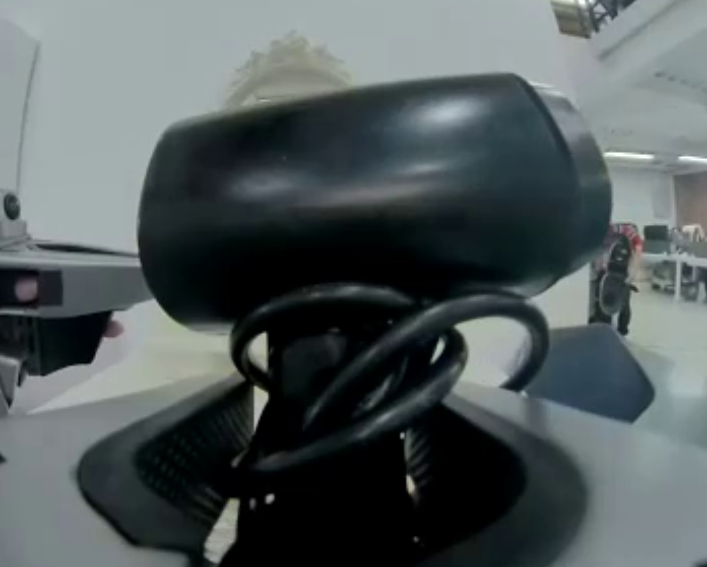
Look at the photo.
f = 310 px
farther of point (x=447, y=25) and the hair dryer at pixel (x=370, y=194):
point (x=447, y=25)
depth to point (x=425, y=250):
91 mm
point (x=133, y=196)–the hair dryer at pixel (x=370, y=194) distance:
916 mm
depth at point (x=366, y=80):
643 mm
